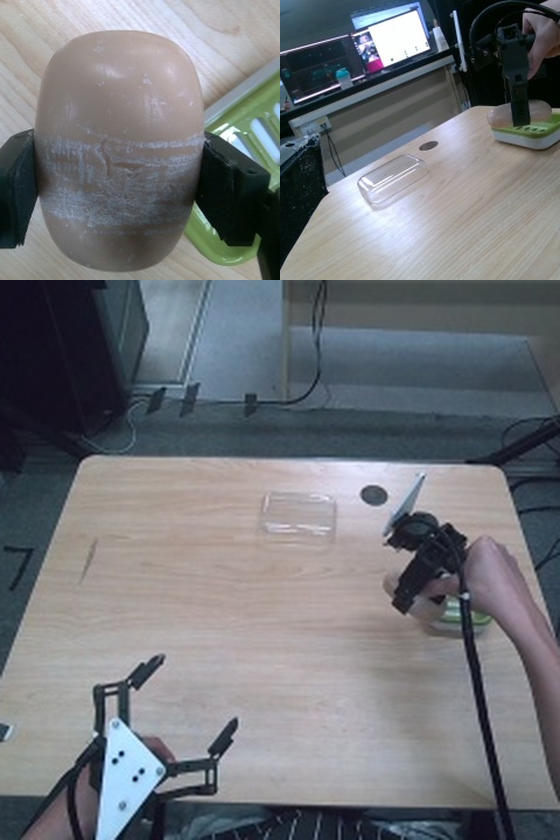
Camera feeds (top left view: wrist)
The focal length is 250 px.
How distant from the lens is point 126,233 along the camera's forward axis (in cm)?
8.4

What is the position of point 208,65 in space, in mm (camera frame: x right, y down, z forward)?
(44, -49, 176)

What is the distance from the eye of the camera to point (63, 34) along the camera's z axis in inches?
6.24

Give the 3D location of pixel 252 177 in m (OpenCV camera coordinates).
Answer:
(0.030, 0.010, 0.075)

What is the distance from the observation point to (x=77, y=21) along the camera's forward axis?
158 mm

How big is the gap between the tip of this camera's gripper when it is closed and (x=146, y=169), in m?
0.04

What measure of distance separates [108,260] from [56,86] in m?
0.06

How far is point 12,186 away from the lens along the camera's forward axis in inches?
2.48

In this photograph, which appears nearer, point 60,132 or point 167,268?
point 60,132

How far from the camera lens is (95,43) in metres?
0.07

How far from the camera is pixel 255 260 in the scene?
8.79 inches

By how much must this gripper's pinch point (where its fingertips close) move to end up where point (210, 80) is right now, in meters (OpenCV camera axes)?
(0.056, -0.048, 0.067)

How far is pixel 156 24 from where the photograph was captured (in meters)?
0.17

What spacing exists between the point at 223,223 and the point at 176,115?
36mm

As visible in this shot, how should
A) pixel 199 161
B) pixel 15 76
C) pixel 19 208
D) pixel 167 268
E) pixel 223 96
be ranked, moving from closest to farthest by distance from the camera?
pixel 19 208, pixel 199 161, pixel 15 76, pixel 223 96, pixel 167 268

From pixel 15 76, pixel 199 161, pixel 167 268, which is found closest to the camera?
pixel 199 161

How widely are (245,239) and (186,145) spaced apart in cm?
3.3

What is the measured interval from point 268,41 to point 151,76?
13.8 cm

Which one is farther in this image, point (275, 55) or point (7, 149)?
point (275, 55)

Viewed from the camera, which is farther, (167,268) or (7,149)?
(167,268)

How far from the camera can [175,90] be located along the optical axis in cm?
7.5

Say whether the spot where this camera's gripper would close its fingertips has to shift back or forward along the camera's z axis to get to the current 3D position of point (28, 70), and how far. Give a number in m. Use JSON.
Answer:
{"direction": "forward", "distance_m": 0.049}

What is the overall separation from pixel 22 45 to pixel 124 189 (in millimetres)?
132

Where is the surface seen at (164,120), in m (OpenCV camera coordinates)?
(0.007, -0.006, 0.075)

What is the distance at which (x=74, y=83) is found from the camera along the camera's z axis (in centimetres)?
7.1

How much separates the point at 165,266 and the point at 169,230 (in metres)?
0.15

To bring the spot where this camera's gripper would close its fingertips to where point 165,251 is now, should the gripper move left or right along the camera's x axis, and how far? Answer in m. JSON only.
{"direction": "right", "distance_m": 0.018}
